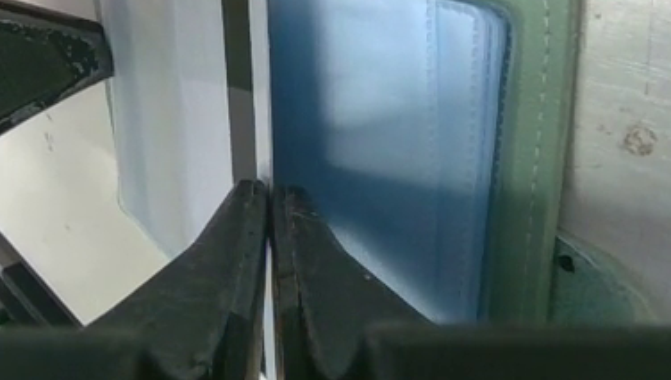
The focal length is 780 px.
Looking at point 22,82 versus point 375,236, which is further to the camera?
point 22,82

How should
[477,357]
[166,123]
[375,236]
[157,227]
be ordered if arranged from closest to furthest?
[477,357]
[375,236]
[166,123]
[157,227]

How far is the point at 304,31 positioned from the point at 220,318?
0.256ft

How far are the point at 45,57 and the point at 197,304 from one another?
14.2 centimetres

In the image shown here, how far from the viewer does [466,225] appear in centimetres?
13.3

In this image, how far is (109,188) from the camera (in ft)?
0.928

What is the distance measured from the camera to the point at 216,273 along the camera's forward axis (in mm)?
97

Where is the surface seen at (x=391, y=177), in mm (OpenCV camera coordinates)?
(10, -3, 143)

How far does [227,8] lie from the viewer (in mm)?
156

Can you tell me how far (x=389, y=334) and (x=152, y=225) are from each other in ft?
0.671

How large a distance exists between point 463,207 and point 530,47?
0.101 feet

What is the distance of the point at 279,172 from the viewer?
6.69 inches

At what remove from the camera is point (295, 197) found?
133 mm

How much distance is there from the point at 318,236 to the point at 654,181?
0.047m

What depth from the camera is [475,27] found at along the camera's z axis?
11.7 cm

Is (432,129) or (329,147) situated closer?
(432,129)

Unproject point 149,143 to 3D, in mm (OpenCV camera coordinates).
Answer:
(-53, -13, 217)

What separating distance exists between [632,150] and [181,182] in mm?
125

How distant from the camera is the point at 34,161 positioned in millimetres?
352

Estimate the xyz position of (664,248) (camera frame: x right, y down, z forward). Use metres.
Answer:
(0.046, 0.008, 0.113)

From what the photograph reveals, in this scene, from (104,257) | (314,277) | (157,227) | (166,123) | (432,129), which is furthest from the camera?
(104,257)

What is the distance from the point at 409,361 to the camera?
0.034 m
